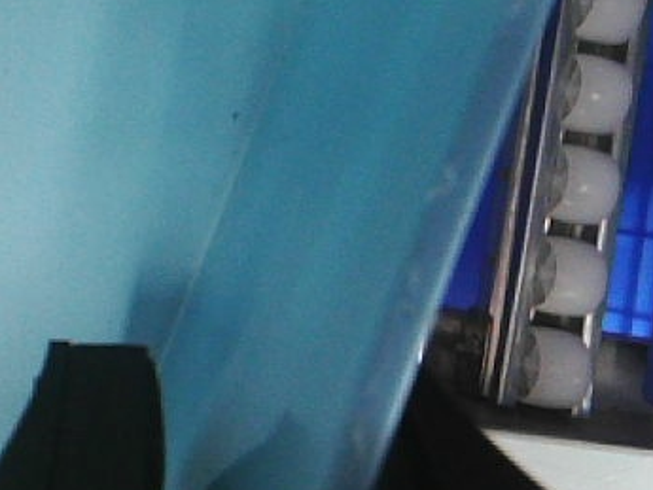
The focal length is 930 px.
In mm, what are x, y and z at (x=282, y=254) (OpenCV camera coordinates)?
(-7, 2, 150)

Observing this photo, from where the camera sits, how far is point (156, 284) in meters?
0.205

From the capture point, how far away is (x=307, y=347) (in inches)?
4.26

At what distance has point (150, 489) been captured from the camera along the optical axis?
0.281ft

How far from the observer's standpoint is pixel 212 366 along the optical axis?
15.9cm

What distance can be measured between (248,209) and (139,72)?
37 millimetres

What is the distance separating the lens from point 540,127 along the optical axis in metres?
0.325

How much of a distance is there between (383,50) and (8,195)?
77mm

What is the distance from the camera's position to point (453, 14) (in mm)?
111

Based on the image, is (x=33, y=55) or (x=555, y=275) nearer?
(x=33, y=55)

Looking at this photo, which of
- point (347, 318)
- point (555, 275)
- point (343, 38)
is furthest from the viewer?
point (555, 275)

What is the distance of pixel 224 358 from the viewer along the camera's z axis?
0.504 feet

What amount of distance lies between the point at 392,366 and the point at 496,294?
0.830 ft

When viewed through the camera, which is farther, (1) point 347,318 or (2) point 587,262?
(2) point 587,262

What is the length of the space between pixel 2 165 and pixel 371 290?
10.4 cm

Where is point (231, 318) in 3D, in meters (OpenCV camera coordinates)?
(-0.017, 0.013, 0.164)

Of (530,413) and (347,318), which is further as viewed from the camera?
(530,413)

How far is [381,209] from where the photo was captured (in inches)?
4.15

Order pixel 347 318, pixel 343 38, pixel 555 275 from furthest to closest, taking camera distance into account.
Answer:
pixel 555 275, pixel 343 38, pixel 347 318

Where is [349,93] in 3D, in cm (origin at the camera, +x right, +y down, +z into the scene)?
(0.4, -2.5, 15.4)

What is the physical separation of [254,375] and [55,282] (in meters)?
0.077

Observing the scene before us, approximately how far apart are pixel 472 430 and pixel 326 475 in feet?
0.058

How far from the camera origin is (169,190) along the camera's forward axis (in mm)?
200
